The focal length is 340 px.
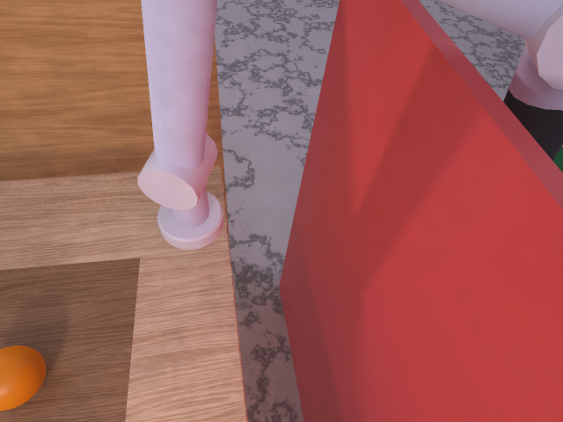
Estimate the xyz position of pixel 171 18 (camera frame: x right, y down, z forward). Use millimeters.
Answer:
(-93, -164, 292)

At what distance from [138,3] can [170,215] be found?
0.349 metres

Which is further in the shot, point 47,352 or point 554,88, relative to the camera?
point 47,352

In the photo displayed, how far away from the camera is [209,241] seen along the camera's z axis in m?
0.597

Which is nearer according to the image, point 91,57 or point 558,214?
point 558,214

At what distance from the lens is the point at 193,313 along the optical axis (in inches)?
21.08

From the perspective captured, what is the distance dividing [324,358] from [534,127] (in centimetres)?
62.5

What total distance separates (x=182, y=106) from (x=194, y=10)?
0.105 meters

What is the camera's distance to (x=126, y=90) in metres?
0.677

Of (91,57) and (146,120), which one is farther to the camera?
(146,120)

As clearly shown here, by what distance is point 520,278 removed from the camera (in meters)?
0.234

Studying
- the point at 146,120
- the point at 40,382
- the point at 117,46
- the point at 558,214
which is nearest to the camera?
the point at 558,214

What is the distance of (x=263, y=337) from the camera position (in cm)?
123.6

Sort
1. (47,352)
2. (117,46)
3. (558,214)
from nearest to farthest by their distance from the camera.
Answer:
(558,214) < (47,352) < (117,46)

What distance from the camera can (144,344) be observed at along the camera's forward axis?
504 millimetres

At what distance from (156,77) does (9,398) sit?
1.356ft

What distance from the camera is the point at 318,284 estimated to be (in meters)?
0.757

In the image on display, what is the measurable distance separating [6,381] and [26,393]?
1.15 inches

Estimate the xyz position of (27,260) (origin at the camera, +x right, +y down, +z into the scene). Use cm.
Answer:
(-41.5, 8.1, 56.0)

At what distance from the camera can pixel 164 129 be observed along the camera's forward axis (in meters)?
0.401

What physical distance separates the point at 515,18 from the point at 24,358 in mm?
622

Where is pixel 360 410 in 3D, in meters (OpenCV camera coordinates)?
(0.132, 0.333, 0.572)

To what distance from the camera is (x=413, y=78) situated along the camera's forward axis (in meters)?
0.335
